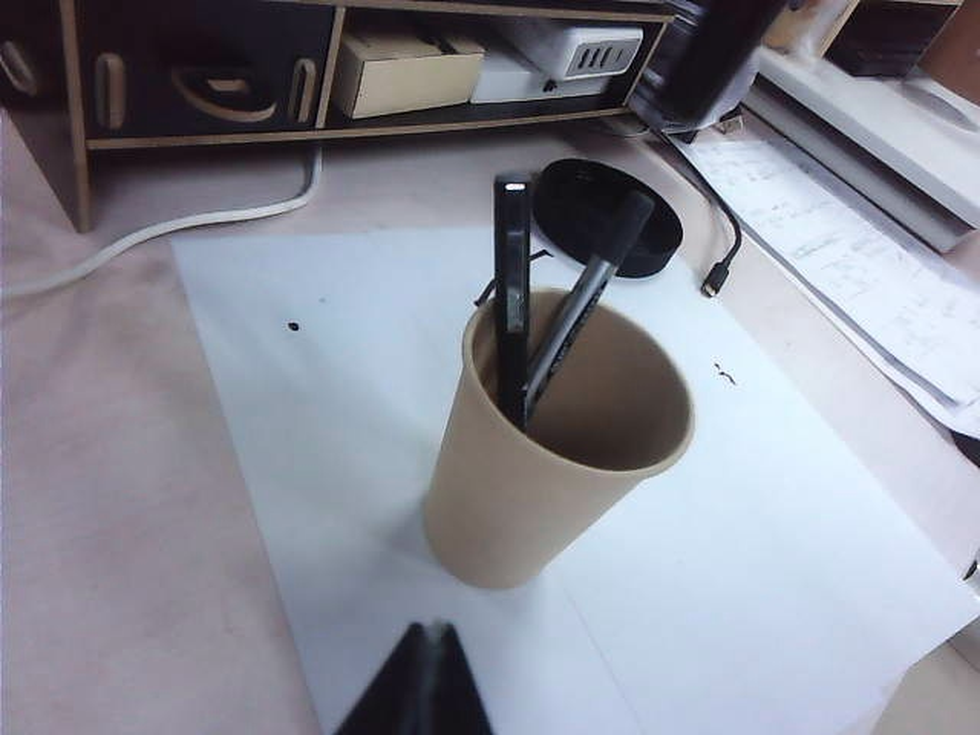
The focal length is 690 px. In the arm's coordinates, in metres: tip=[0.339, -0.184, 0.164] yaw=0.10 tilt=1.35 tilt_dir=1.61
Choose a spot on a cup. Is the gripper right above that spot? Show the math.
Cup: pixel (512, 496)
Going straight down, the gripper lands: below the picture
Offset right in the picture ≈ 0.033 m
Offset up in the picture ≈ 0.082 m
Picture right, in the arm's axes = (cos(yaw), sin(yaw)) = (cos(0.10), sin(0.10)) = (0.995, 0.100)
Picture up, in the arm's axes = (-sin(yaw), cos(yaw)) = (-0.100, 0.995)
Move = offset right · picture right + offset up · picture up = 0.033 · (0.995, 0.100) + 0.082 · (-0.100, 0.995) = (0.025, 0.085) m
Target = tip + move = (0.339, -0.184) + (0.025, 0.085) = (0.364, -0.099) m
Length of the move = √(0.025² + 0.085²) = 0.089 m
Lined up (within 0.02 m)? 0.089 ≥ 0.02, so no
